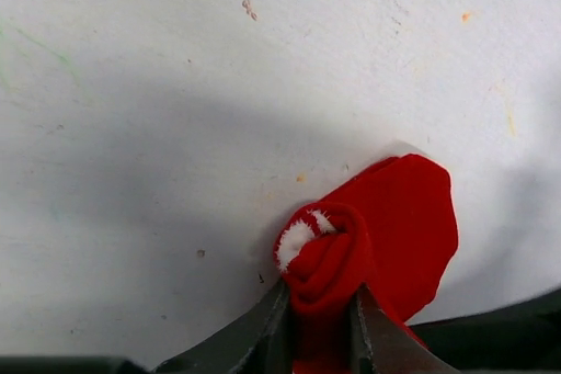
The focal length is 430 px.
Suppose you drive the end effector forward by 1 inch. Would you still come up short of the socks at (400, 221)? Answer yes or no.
Yes
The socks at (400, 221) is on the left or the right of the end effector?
right
